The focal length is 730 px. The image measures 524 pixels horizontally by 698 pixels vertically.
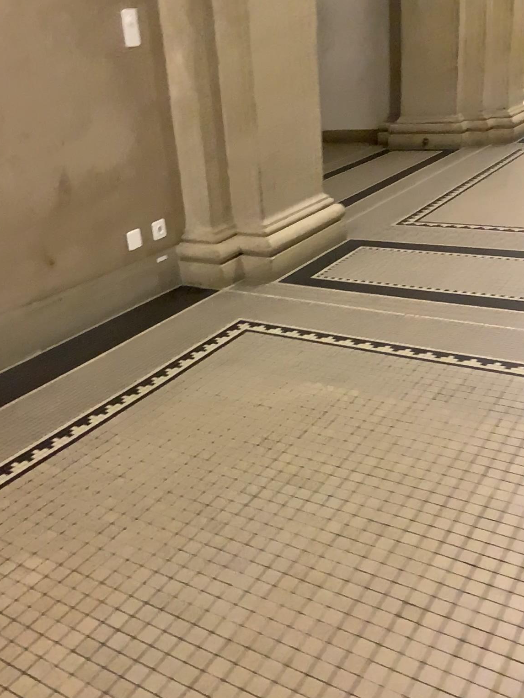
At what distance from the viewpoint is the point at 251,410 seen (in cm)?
233

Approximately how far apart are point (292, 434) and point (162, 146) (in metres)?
1.81

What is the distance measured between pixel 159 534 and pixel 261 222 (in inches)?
86.3

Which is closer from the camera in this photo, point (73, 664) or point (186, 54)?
point (73, 664)

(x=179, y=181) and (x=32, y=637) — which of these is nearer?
(x=32, y=637)

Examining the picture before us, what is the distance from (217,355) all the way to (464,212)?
94.1 inches

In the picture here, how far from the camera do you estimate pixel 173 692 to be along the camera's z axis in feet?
4.39

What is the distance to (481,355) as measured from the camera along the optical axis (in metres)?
2.57

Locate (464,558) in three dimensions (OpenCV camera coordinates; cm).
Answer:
(45, 47, 162)

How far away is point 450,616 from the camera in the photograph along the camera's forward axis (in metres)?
1.46

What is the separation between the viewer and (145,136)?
10.8 ft

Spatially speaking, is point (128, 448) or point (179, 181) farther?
point (179, 181)

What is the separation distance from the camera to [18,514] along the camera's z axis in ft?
6.26

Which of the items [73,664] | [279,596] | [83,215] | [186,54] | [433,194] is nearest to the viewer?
[73,664]

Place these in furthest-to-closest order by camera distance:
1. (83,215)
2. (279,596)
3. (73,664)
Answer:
(83,215) > (279,596) > (73,664)

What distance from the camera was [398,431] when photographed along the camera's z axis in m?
2.14

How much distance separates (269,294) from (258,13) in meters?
1.31

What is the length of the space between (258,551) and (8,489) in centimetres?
78

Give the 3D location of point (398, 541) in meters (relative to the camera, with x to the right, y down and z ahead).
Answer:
(0.32, 0.45, 1.69)

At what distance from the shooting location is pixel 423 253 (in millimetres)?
3800

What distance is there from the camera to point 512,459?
1.97 meters

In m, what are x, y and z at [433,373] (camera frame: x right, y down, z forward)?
(0.58, 0.08, 2.48)

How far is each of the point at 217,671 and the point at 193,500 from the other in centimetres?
58
